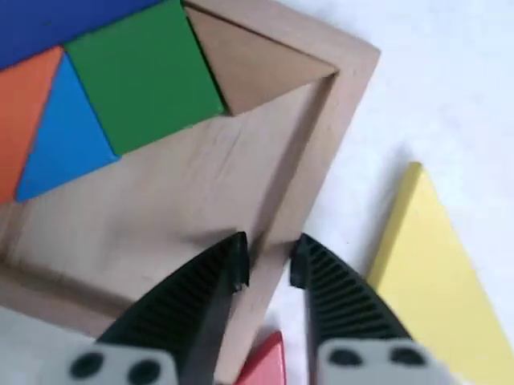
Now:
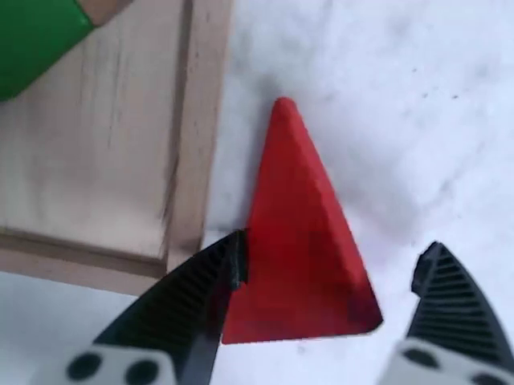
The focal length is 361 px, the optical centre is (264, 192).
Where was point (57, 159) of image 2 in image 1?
out of view
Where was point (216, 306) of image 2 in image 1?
on the gripper
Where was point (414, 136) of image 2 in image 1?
out of view
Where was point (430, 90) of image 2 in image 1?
out of view
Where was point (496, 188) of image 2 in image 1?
out of view
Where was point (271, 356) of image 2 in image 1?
out of view
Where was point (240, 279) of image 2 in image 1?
on the gripper
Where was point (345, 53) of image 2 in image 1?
out of view
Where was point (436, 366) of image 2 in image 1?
on the gripper
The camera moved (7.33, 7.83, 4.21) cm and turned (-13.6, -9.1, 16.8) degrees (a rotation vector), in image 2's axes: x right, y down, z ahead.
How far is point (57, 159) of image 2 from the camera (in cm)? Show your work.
Match in image 1: out of view, so can't triangulate
Estimated depth: about 11.7 cm
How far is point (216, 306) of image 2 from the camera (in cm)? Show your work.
Match in image 1: it moves with the camera, so can't triangulate
Estimated depth: about 10.1 cm
